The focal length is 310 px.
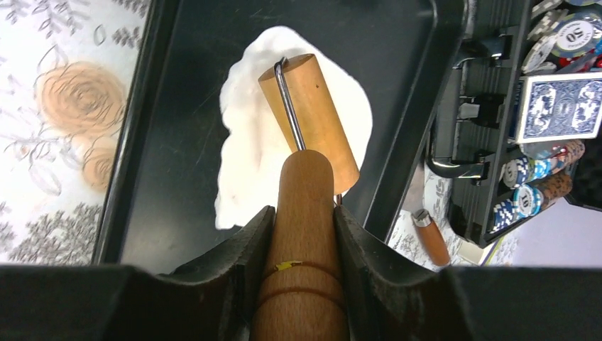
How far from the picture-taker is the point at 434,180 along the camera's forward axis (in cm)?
36.3

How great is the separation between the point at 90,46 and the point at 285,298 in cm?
16.5

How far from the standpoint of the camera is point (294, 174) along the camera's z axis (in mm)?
142

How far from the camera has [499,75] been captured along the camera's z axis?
29.7 centimetres

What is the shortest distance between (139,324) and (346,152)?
18.3 cm

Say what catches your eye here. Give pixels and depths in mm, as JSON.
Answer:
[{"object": "dough", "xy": [248, 142], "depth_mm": 216}, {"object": "rolling pin", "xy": [312, 121], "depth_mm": 194}, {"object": "black tray", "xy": [177, 142], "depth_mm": 197}]

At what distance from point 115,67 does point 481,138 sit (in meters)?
0.336

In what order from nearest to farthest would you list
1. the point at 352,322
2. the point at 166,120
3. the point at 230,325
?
the point at 230,325, the point at 352,322, the point at 166,120

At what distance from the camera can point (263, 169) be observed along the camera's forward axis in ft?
0.739

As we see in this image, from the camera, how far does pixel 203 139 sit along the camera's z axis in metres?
0.205

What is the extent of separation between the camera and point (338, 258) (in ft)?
0.374

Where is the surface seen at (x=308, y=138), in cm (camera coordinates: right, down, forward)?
(0.3, -2.3, 19.9)

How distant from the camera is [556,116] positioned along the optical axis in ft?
0.999

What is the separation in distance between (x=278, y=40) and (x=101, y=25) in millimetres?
103

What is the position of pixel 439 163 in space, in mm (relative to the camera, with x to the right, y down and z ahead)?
(143, -11, 321)

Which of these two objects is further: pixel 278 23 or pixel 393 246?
pixel 393 246

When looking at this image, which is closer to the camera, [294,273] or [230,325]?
[230,325]

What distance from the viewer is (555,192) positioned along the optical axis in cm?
40.0
